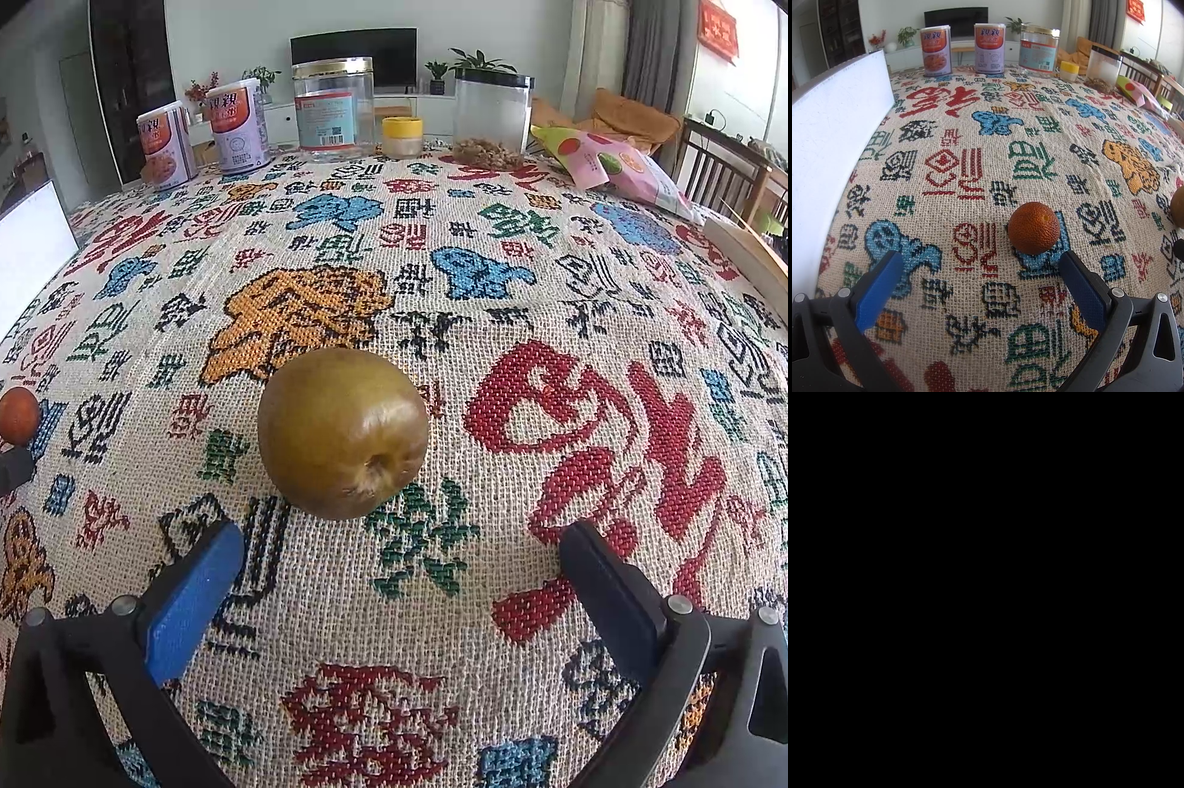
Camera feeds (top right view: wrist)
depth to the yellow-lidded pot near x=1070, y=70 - 332 millimetres
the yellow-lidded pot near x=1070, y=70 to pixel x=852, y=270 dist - 510 millimetres
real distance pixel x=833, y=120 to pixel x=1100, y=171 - 260 millimetres
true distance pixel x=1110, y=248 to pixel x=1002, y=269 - 84 millimetres
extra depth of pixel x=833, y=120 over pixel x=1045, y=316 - 25 millimetres
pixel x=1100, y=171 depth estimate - 163 millimetres
